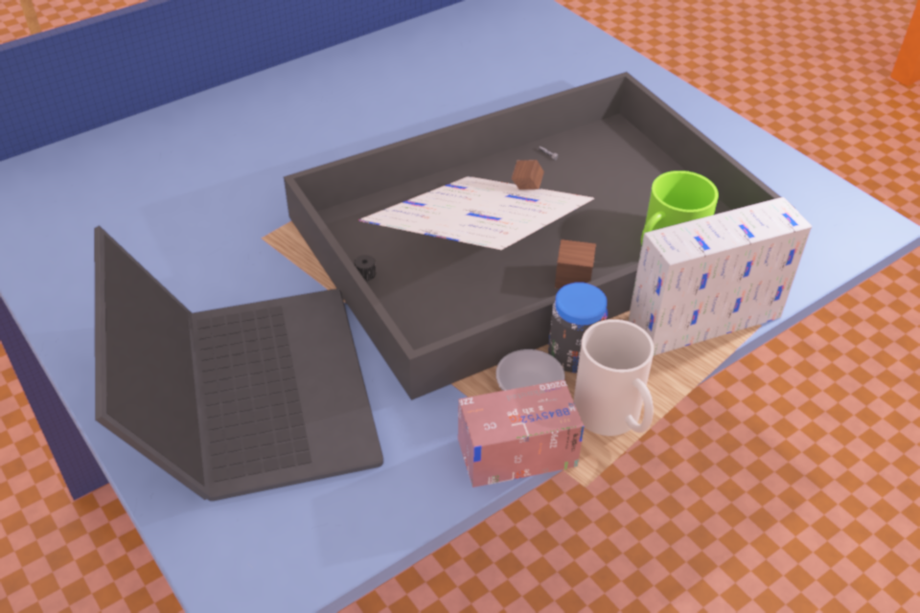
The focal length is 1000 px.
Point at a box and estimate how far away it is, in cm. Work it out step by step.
Location: (717, 274)
Edge pixels: (633, 298), (802, 254)
Apparent size = √((802 − 633)² + (298 − 254)²) = 175 px
Physical size ≈ 21.9 cm
Depth = focal length × physical size ÷ apparent size = 1000 × 21.9 ÷ 175 = 125.1 cm
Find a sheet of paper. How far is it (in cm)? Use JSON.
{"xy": [479, 212], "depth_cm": 136.1}
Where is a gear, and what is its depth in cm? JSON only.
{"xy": [365, 266], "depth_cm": 136.3}
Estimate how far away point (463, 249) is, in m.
1.43
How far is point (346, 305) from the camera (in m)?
1.35
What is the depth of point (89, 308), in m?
1.34
